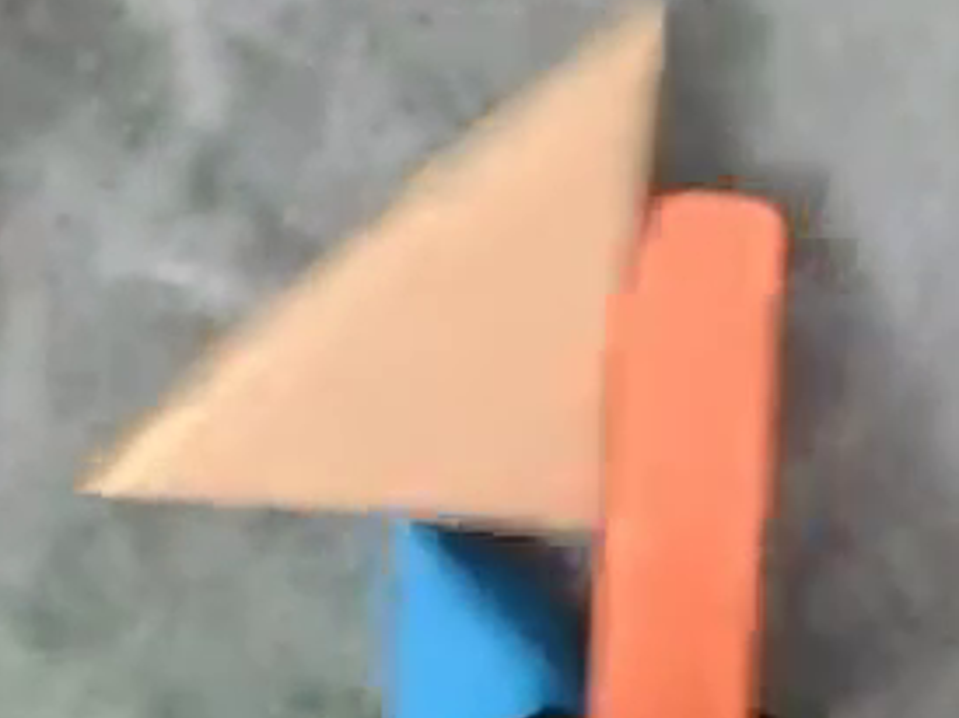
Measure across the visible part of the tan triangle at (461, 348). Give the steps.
Real size ≈ 2.4 cm
Edges: (361, 232), (596, 506)
Size in pixels = sqrt((596 - 361)^2 + (506 - 232)^2) = 361 px
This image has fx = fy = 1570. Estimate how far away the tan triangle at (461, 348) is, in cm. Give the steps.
Depth = focal length * real size / size in pixels = 1570 * 2.4 / 361 = 10.4 cm
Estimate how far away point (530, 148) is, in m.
0.094
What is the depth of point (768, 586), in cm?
11.8
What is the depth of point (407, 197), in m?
0.103
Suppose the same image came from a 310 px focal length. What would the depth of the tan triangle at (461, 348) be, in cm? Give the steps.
Depth = focal length * real size / size in pixels = 310 * 2.4 / 361 = 2.1 cm
